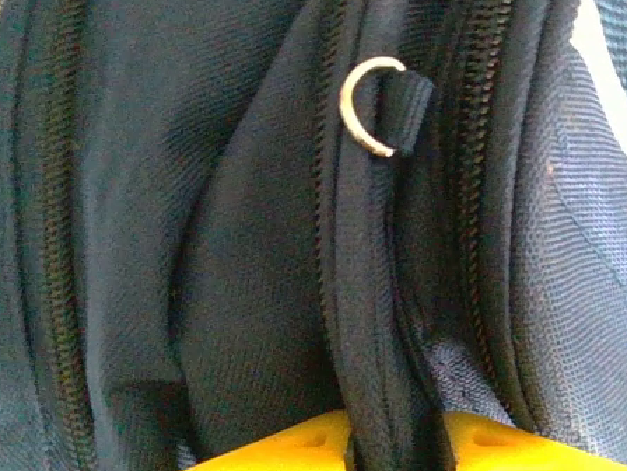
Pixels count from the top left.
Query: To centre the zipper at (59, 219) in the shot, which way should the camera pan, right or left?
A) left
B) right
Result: A
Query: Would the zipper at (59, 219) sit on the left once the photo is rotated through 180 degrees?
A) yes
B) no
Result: B
